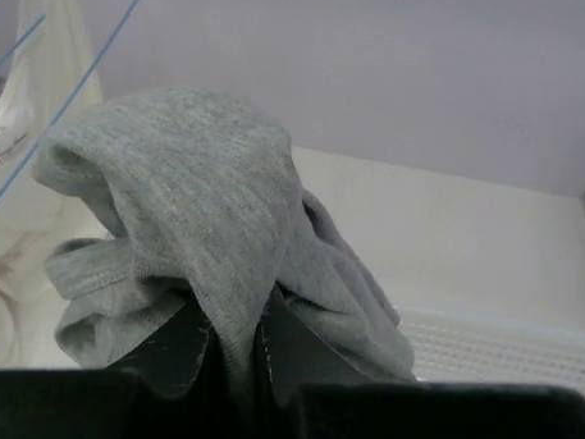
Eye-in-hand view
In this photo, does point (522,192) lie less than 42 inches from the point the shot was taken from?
yes
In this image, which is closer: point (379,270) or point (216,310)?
point (216,310)
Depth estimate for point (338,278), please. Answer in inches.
5.9 inches
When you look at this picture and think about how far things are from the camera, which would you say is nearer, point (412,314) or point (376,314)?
point (376,314)
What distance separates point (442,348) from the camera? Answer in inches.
21.9 inches
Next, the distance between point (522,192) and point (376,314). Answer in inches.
27.6 inches
